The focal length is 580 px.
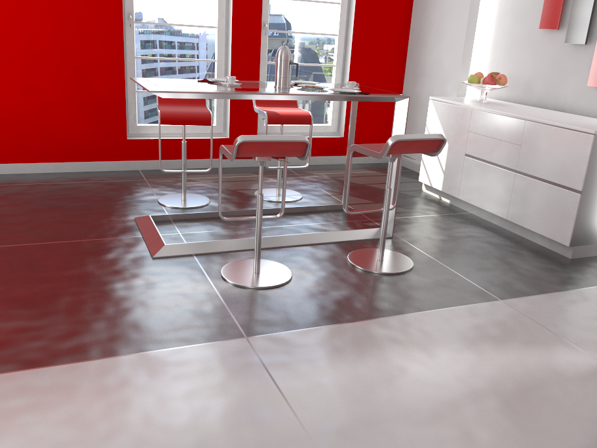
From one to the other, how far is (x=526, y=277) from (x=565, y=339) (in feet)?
2.59

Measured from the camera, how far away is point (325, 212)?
467 cm

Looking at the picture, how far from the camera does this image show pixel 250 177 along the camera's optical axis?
561 cm

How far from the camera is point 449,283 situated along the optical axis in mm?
3455

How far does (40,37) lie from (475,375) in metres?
4.46

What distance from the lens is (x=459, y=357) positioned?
2645 mm

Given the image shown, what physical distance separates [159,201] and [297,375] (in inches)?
103

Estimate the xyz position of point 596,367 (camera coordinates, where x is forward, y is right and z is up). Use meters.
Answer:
(2.64, 1.35, -0.65)

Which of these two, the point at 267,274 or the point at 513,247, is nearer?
the point at 267,274

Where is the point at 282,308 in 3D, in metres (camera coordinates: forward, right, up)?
(3.00, -0.08, -0.44)

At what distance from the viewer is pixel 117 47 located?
523 cm

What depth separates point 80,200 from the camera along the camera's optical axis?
4.58 m

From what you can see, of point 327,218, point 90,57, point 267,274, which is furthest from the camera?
point 90,57

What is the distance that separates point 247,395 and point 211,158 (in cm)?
255

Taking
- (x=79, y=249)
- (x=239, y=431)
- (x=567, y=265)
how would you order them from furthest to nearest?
(x=567, y=265)
(x=79, y=249)
(x=239, y=431)

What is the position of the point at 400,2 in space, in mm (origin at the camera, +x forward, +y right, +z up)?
(6150, 1068, 2332)

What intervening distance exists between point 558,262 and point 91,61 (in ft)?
13.7

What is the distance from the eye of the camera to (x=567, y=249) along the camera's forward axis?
4019 mm

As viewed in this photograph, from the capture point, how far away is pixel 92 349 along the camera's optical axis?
8.24ft

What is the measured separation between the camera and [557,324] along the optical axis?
303 centimetres

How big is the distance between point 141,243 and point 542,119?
113 inches

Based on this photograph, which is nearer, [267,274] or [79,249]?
[267,274]
